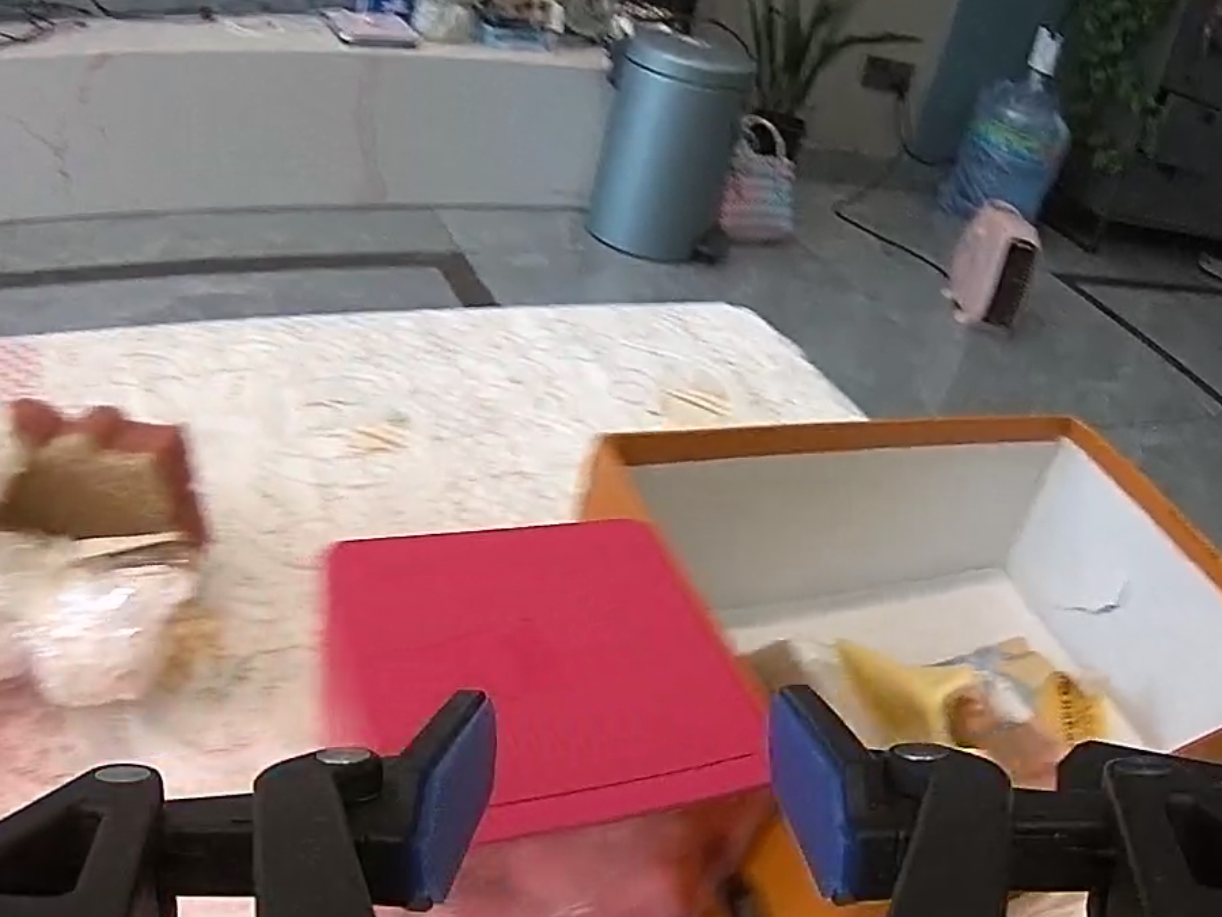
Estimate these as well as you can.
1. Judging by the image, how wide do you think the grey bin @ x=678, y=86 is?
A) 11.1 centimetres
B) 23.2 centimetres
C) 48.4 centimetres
B)
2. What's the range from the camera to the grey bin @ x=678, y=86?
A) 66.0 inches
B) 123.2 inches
A)
